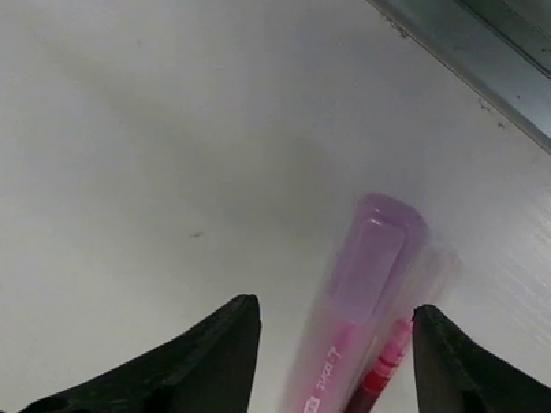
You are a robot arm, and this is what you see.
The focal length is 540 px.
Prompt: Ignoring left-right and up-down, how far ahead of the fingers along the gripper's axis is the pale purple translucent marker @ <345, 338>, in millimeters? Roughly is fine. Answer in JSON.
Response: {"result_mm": 22}

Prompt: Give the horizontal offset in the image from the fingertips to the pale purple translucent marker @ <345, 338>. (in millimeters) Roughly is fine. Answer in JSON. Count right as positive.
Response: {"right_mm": 2}

